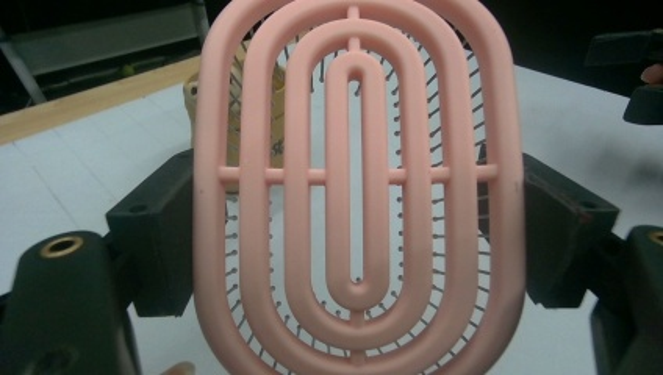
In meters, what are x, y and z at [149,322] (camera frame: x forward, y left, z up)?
(0.193, 0.104, -0.077)

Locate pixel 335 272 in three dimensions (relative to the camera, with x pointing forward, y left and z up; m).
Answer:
(0.073, -0.001, -0.018)

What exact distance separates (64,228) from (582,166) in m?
0.44

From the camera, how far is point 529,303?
214mm

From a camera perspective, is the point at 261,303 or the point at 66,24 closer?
the point at 261,303

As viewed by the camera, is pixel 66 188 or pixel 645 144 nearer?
pixel 66 188

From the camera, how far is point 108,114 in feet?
1.14

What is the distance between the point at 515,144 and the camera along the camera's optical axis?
72mm

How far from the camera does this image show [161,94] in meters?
0.38

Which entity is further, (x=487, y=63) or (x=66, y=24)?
(x=66, y=24)

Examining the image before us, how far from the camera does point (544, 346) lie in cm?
19.5

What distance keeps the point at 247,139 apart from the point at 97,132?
32.8cm

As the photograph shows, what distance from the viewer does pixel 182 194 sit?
0.231 ft

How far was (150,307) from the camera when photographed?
0.223 ft

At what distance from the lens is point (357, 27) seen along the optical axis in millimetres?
80

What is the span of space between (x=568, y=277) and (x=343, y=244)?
4.6 cm

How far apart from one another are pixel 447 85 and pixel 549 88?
44.9 cm

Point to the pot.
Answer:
(235,117)
